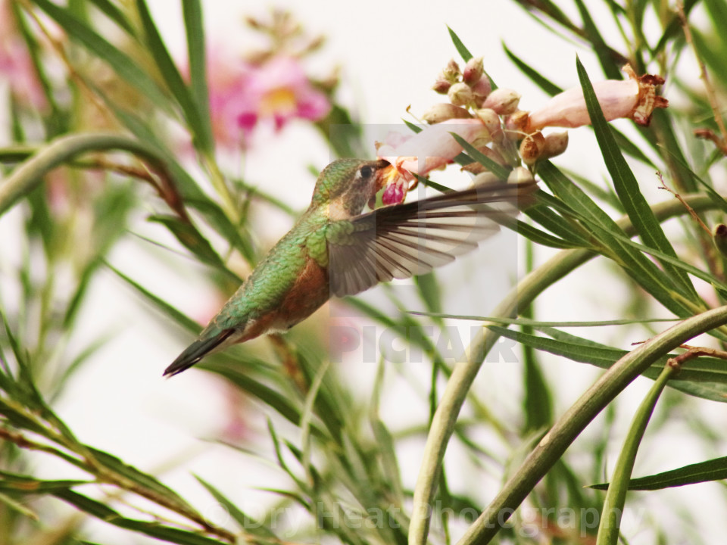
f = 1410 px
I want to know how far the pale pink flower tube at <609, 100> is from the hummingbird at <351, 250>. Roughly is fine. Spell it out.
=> ninety-one millimetres
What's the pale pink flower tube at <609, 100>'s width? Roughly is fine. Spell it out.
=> nine millimetres
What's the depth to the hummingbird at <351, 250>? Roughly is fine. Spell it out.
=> three hundred seventy-four millimetres
